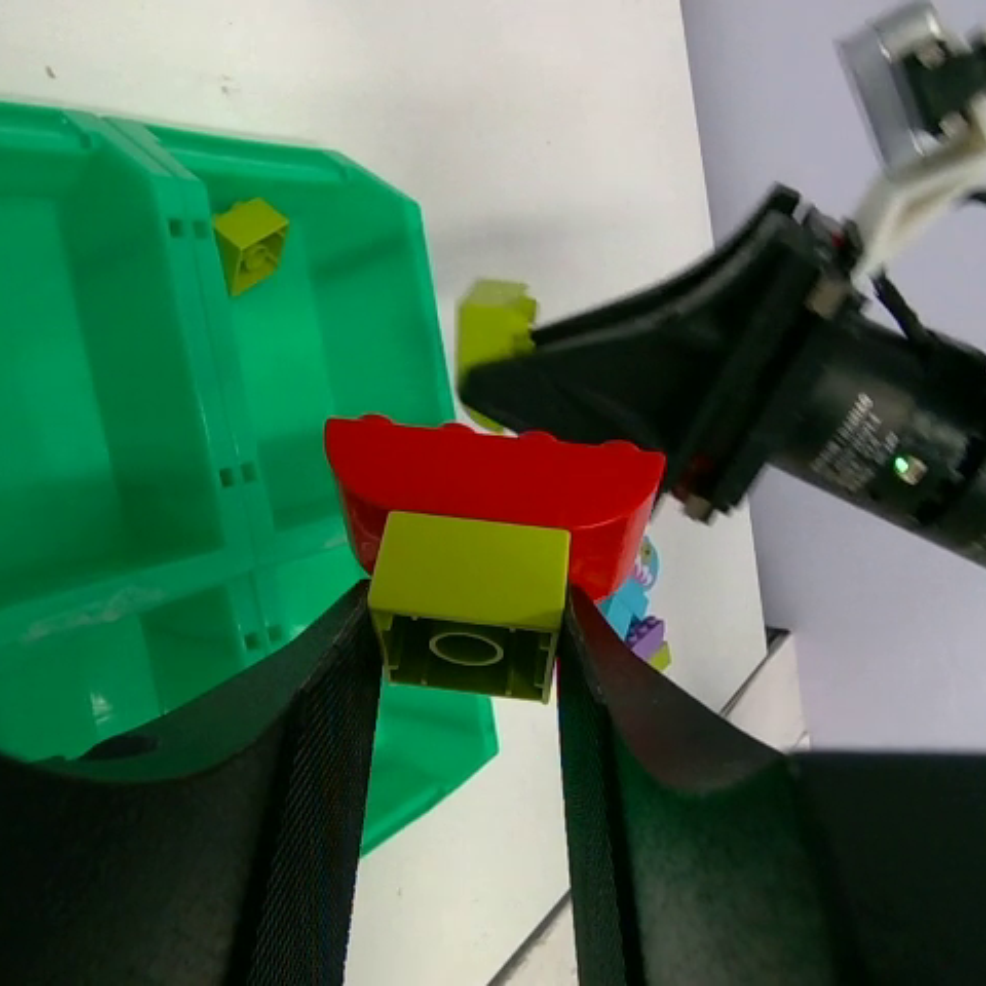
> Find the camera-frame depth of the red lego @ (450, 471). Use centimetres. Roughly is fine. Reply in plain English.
The camera sees the red lego @ (450, 471) at a depth of 14 centimetres.
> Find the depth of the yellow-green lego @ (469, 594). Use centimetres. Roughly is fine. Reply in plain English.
The camera sees the yellow-green lego @ (469, 594) at a depth of 13 centimetres.
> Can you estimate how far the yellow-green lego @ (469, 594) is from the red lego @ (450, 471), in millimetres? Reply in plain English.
The straight-line distance between the red lego @ (450, 471) and the yellow-green lego @ (469, 594) is 25 millimetres.
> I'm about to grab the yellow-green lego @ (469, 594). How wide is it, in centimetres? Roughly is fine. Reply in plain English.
In reality, the yellow-green lego @ (469, 594) is 3 centimetres wide.
